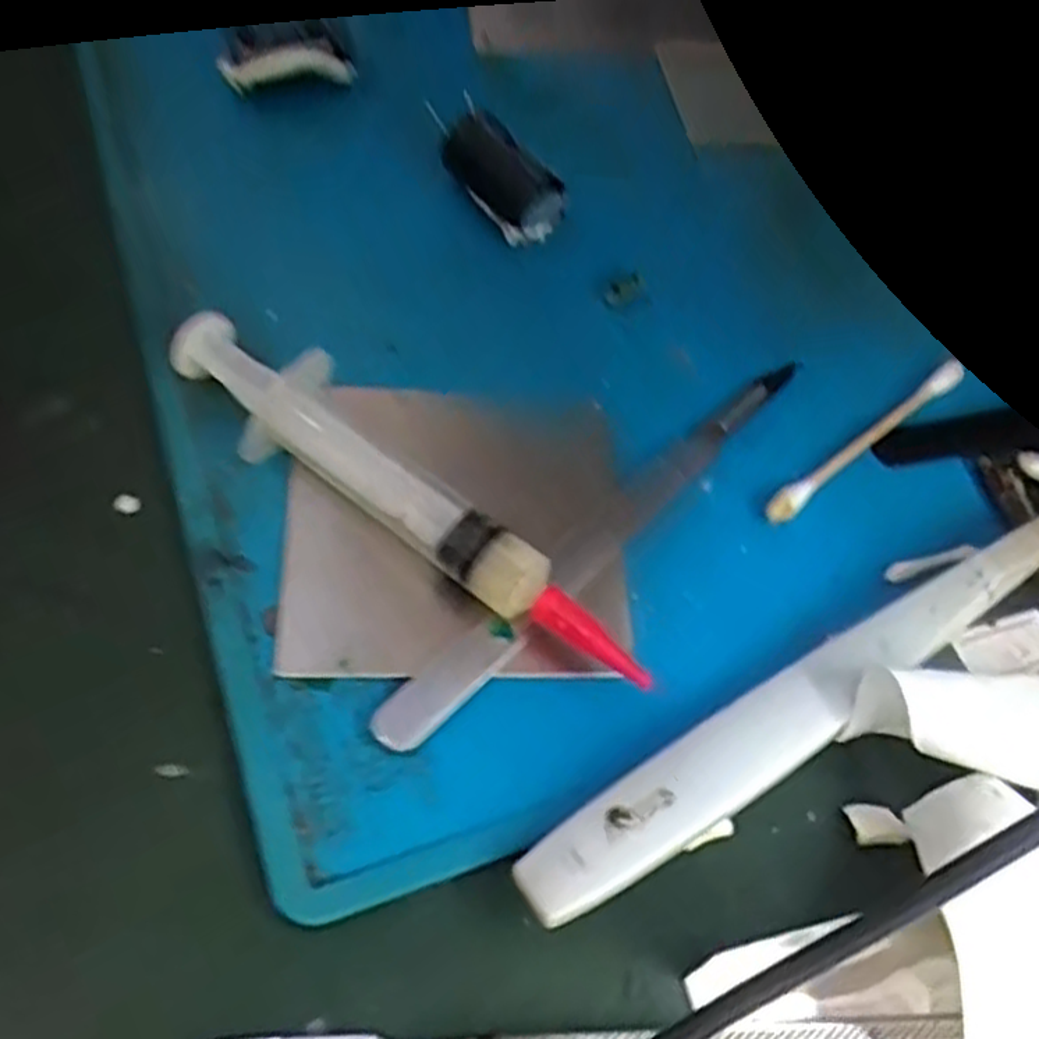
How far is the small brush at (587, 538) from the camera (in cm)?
18.9
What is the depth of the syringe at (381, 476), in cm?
17.8
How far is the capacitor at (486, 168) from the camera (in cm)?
22.4
